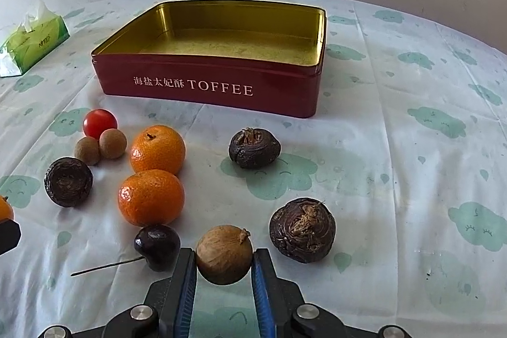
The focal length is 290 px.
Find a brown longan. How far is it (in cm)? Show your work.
Pixel: (225, 254)
Endpoints: (224, 224), (224, 285)
Size in the image = 285 − 224 = 61 px
True size ≈ 2.5 cm
Depth = focal length × true size / size in the image = 290 × 2.5 / 61 = 11.9 cm
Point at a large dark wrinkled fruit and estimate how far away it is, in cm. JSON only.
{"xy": [302, 229], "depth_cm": 15.2}
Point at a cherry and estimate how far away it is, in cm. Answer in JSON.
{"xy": [158, 247], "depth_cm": 15.7}
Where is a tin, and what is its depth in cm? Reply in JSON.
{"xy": [215, 85], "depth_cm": 24.5}
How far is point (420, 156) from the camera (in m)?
0.206
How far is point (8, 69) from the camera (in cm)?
38.6
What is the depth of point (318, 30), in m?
0.320
